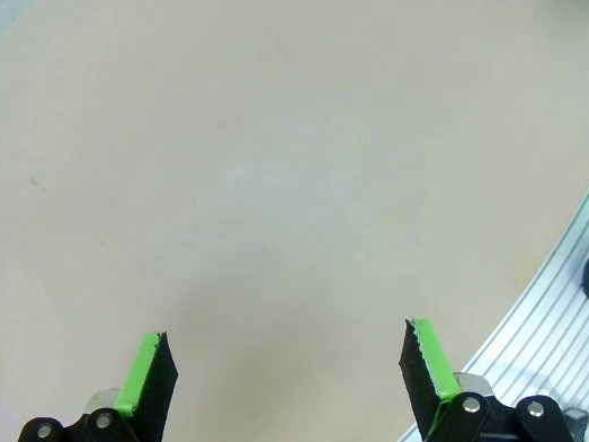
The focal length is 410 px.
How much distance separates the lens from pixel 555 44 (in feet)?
1.364

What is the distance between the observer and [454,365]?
1.233 feet

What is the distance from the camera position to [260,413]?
353mm

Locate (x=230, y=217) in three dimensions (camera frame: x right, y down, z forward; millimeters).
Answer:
(-57, -4, 358)

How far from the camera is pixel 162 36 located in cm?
35.6

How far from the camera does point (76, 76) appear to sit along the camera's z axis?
1.129 ft

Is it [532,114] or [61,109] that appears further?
[532,114]

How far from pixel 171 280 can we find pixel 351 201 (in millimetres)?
178

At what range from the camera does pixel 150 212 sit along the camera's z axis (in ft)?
1.145

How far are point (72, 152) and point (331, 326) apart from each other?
0.292m

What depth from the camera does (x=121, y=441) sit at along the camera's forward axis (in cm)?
8.2

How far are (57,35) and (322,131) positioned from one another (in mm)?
292

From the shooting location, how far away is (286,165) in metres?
0.366

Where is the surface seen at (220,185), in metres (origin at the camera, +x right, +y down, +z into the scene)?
(-0.066, -0.032, 0.358)

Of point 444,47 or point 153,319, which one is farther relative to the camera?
point 444,47

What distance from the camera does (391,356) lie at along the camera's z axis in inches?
14.58

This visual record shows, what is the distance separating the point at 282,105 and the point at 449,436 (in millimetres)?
330

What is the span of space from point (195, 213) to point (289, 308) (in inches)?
4.70

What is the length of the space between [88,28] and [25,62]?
7.7 centimetres

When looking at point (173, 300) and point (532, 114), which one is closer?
point (173, 300)

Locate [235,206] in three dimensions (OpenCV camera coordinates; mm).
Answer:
(-52, -13, 359)
